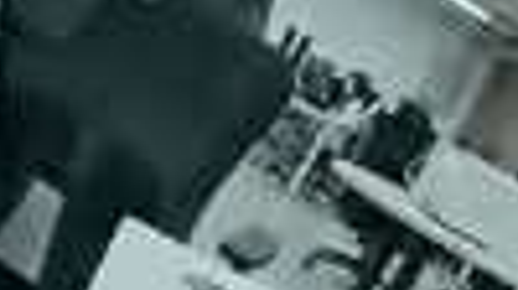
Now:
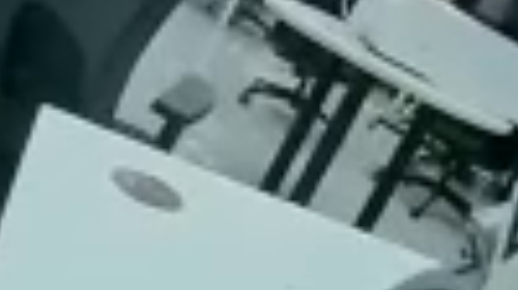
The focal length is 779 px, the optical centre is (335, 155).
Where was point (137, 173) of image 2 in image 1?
[203, 279]
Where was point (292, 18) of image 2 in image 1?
[359, 184]
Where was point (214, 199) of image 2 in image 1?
out of view
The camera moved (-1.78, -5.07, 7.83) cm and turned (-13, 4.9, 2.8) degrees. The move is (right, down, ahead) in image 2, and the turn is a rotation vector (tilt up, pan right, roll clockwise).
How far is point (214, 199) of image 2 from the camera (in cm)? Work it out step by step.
Match in image 1: out of view, so can't triangulate
Depth by eye: about 62.1 cm
